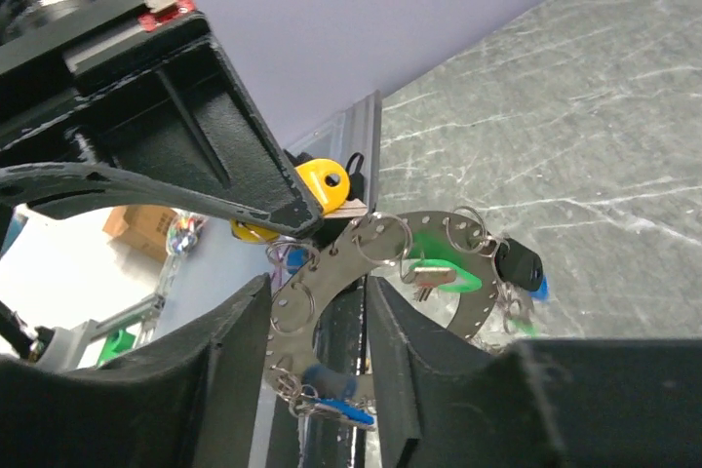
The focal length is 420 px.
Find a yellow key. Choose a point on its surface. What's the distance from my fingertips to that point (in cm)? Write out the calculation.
Where the fingertips would meet: at (319, 285), depth ≈ 14.9 cm
Yellow key: at (324, 175), depth ≈ 16.7 cm
Forward = object depth - fingertip depth = 16.7 - 14.9 = 1.8 cm
Right of the fingertips ≈ 0.1 cm
Down from the fingertips ≈ -4.1 cm
Distance = √(forward² + right² + down²) = √(1.8² + 0.1² + (-4.1)²) = 4.5 cm
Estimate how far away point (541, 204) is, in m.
0.402
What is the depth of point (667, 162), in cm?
34.4
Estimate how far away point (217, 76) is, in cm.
16.6
